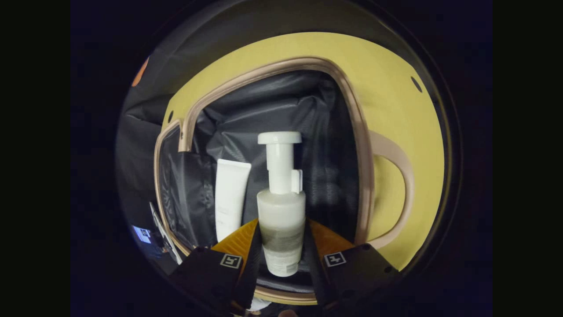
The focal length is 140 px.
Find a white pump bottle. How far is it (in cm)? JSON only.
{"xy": [280, 198], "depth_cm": 10.2}
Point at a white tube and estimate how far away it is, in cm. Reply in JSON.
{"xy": [233, 171], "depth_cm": 21.6}
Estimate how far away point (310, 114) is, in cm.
16.5
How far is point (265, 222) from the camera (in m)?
0.106
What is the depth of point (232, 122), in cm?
22.5
